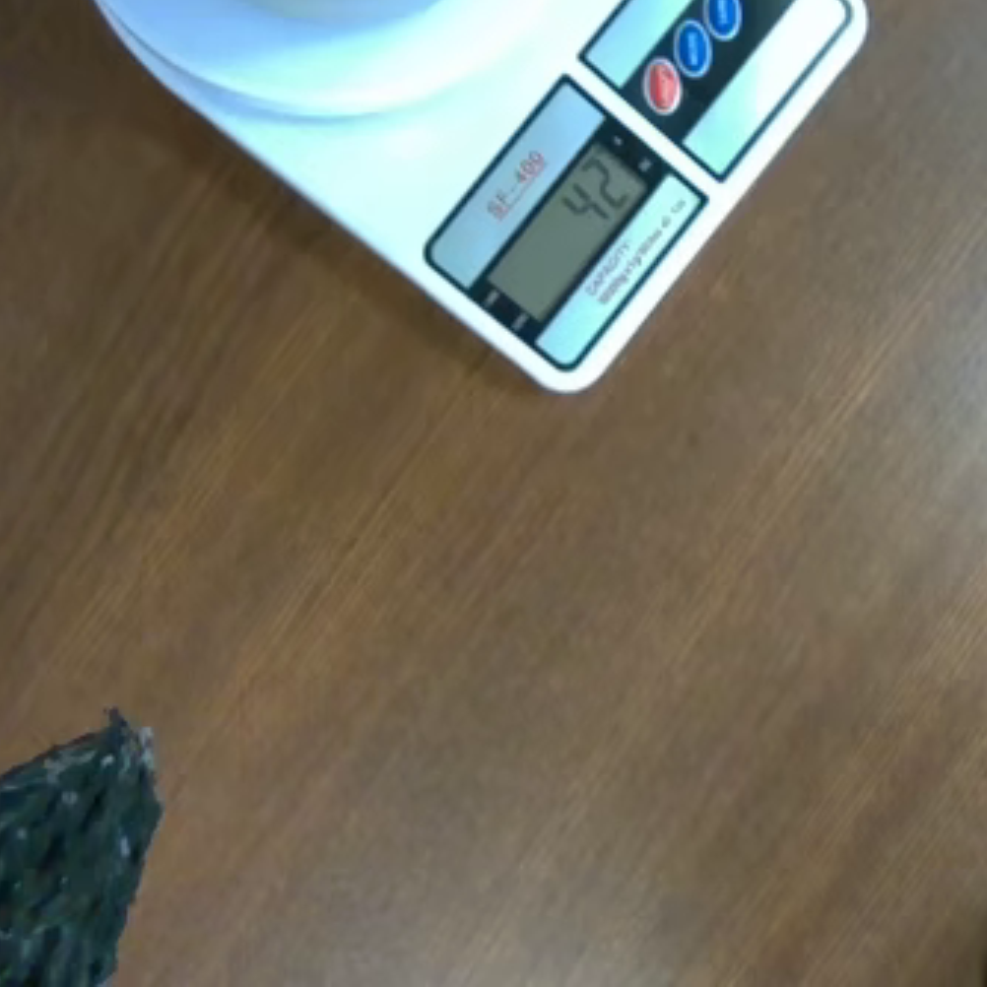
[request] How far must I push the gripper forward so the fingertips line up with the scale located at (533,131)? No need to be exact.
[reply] Around 22 centimeters.
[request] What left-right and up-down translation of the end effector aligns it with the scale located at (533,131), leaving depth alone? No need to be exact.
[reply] 2 centimeters left / 3 centimeters up.
